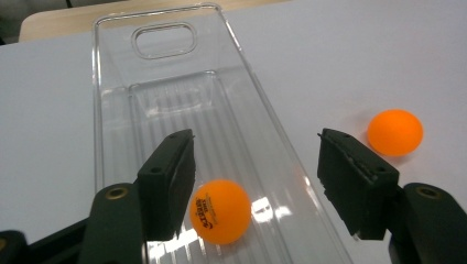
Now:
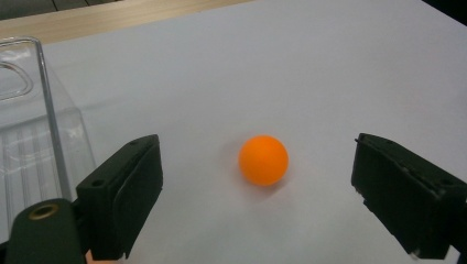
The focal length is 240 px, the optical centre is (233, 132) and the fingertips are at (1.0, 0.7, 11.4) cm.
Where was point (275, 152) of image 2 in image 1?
[410, 126]
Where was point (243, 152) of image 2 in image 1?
[378, 122]
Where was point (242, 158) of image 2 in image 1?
[376, 128]
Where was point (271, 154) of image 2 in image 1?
[405, 128]
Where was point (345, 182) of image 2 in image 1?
out of view
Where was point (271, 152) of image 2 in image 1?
[406, 125]
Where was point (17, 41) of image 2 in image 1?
[203, 6]
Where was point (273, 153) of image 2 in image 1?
[408, 127]
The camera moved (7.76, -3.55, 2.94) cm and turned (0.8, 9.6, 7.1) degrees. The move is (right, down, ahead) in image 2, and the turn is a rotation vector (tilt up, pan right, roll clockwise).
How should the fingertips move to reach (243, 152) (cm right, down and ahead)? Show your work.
Same point in image 1: (378, 122)
Lens distortion: small
Without the rotation = (378, 122) rotated by (-0.8, -9.6, -7.1) degrees = (326, 112)
Shift in x = 326 - 243 = 83 px
Pixels from centre = 326 - 233 = 93 px
Depth = (focal length · move right - pixels from centre · move ahead) / shift = (240 · 7.76 - 93 · 2.94) / 83 = (1862.4 - 273.42) / 83 = 1588.98 / 83 = 19.1 cm
Right of the camera = (x - centre x) · depth / focal length = (243 - 233) · 19.1 / 240 = 0.8 cm
Down from the camera = (y - centre y) · depth / focal length = (152 - 132) · 19.1 / 240 = 1.6 cm
From the fingertips = (right, down, depth) - fingertips = (0.8, 1.6, 19.1) - (1.0, 0.7, 11.4) = (-0.2, 0.9, 7.7) cm
Between the fingers? no
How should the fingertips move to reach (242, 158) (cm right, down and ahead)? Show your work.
Same point in image 1: (376, 128)
Lens distortion: small
Without the rotation = (376, 128) rotated by (-0.8, -9.6, -7.1) degrees = (325, 118)
Shift in x = 325 - 242 = 83 px
Pixels from centre = 325 - 233 = 92 px
Depth = (focal length · move right - pixels from centre · move ahead) / shift = (240 · 7.76 - 92 · 2.94) / 83 = (1862.4 - 270.48) / 83 = 1591.92 / 83 = 19.2 cm
Right of the camera = (x - centre x) · depth / focal length = (242 - 233) · 19.2 / 240 = 0.7 cm
Down from the camera = (y - centre y) · depth / focal length = (158 - 132) · 19.2 / 240 = 2.1 cm
From the fingertips = (right, down, depth) - fingertips = (0.7, 2.1, 19.2) - (1.0, 0.7, 11.4) = (-0.3, 1.4, 7.8) cm
Between the fingers? no
